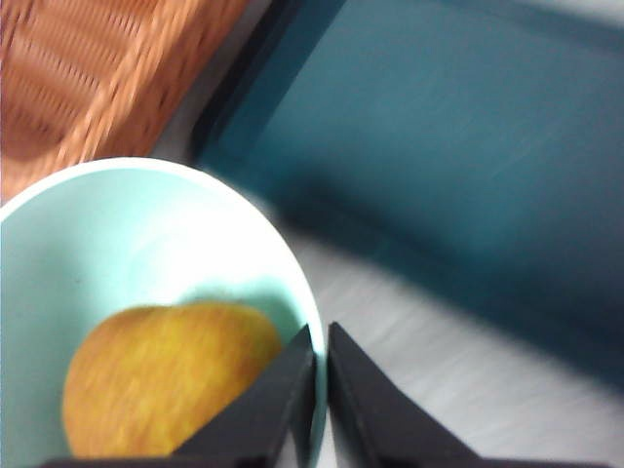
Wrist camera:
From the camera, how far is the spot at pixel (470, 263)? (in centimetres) 20.5 cm
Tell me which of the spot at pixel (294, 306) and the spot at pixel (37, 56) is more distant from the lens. The spot at pixel (37, 56)
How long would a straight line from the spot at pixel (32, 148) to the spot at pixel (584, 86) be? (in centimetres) 31.0 cm
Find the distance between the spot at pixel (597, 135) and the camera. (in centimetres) 20.8 cm
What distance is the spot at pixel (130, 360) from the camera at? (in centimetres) 12.5 cm
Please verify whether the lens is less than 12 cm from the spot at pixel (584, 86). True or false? False
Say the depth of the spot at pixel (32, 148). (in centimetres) 27.0 cm
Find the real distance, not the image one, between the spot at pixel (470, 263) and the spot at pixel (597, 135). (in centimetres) 8.6 cm
